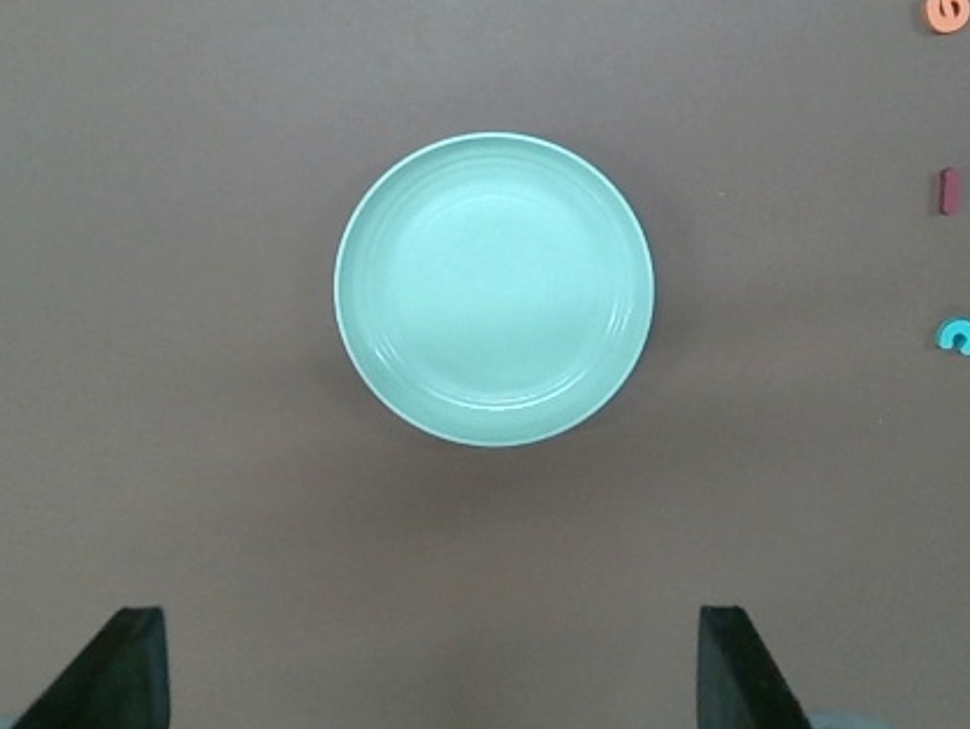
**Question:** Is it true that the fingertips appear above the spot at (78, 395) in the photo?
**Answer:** no

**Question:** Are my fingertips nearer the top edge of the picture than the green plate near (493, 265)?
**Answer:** no

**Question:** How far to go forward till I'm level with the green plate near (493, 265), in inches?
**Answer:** 16.2 inches

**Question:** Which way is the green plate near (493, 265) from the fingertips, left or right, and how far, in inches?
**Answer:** 0.4 inches right

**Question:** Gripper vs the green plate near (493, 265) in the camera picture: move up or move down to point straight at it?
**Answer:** up

